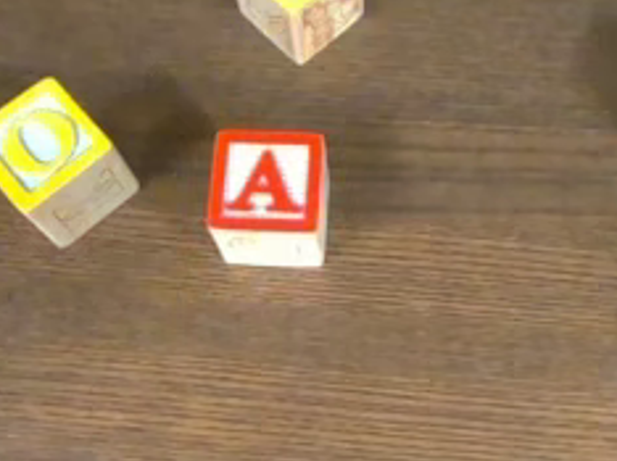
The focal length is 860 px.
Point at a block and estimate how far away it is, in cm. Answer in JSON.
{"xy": [51, 162], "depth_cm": 23.4}
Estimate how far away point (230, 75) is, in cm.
28.0
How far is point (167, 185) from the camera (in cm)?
26.7
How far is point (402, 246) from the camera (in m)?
0.265
